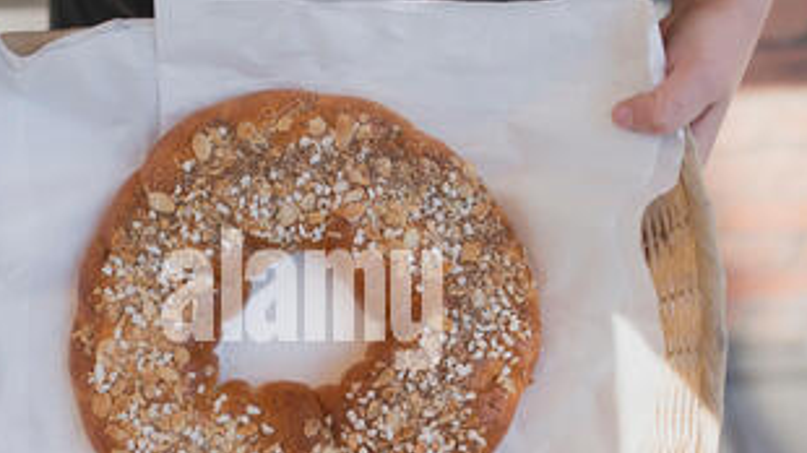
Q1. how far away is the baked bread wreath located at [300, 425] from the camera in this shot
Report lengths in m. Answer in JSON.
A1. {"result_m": 0.850}

